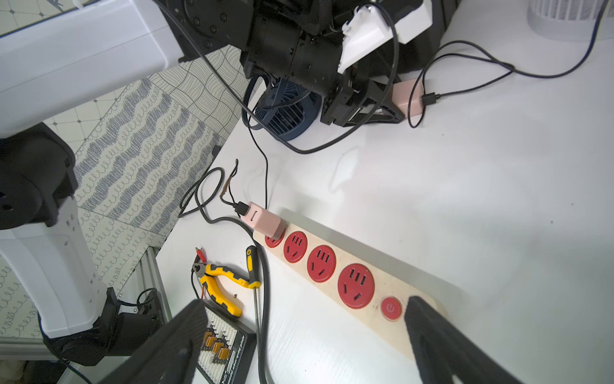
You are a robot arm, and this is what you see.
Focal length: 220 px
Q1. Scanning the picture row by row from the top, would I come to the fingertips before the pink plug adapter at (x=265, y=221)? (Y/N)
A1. N

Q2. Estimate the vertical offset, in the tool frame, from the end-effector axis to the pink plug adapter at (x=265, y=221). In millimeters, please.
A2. down: 67mm

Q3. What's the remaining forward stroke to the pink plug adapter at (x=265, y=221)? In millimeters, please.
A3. 160mm

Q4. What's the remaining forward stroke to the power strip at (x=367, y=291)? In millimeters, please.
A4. 73mm

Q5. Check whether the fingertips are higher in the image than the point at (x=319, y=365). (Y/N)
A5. Y

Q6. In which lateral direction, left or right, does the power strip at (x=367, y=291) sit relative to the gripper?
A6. right

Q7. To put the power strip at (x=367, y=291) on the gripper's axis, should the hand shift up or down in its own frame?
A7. down

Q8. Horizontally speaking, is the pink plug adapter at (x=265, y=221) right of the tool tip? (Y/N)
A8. N

